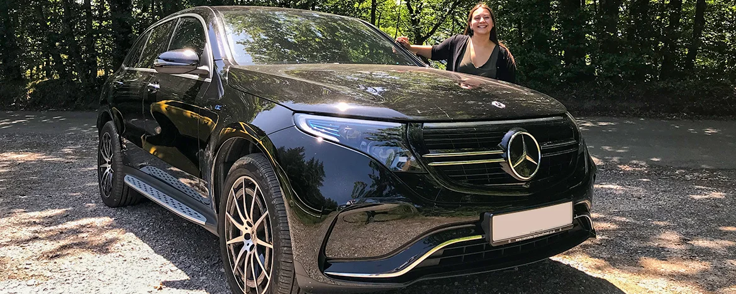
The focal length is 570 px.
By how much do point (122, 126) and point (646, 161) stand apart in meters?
5.70

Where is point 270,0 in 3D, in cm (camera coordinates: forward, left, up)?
(1348, 229, 344)

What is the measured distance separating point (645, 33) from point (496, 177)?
10.6 meters

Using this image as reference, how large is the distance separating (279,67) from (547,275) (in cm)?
188

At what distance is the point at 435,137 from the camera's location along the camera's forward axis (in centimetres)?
233

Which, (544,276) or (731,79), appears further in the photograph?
(731,79)

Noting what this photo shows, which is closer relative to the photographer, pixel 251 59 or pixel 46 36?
pixel 251 59

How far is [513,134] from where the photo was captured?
2420 millimetres

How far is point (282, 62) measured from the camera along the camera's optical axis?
3.29 m

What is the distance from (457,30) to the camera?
16828mm

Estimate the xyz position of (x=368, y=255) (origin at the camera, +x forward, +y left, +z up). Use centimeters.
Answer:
(225, 0, -43)

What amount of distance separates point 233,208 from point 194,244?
46.7 inches

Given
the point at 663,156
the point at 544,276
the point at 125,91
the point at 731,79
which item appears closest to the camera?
the point at 544,276

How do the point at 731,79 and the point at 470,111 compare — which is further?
the point at 731,79

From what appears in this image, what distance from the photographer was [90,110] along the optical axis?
12.7m

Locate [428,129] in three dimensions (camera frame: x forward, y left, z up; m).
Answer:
(2.34, -0.25, 0.07)

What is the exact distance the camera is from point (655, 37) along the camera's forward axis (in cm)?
1141

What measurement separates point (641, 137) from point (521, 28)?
4386 millimetres

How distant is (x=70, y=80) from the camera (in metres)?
13.2

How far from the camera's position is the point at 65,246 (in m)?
3.70

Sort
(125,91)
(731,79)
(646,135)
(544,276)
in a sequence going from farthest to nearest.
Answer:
(731,79) → (646,135) → (125,91) → (544,276)

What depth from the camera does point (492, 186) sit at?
7.72 feet

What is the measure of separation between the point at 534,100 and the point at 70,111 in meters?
12.2
